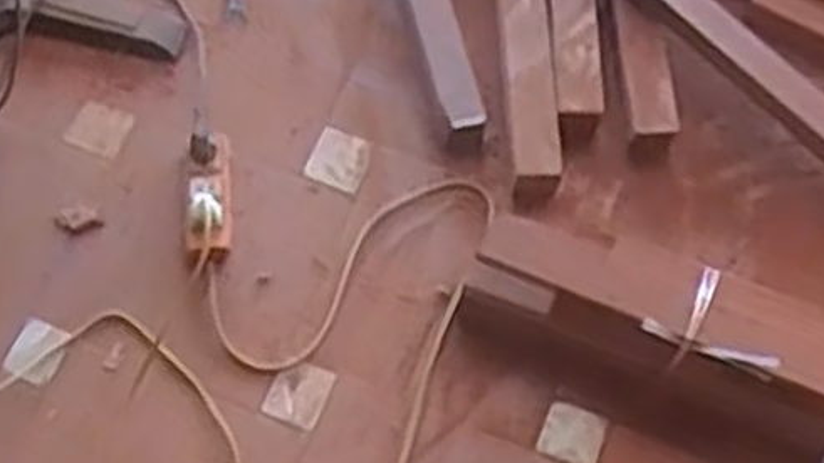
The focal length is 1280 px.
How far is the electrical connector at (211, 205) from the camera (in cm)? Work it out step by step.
Endpoints: (213, 135), (210, 260)
Actual size ≈ 15.4 cm
Apparent size = √((213 - 210)² + (260 - 135)²) = 125 px
Depth = focal length × actual size / apparent size = 1280 × 15.4 / 125 = 157.7 cm
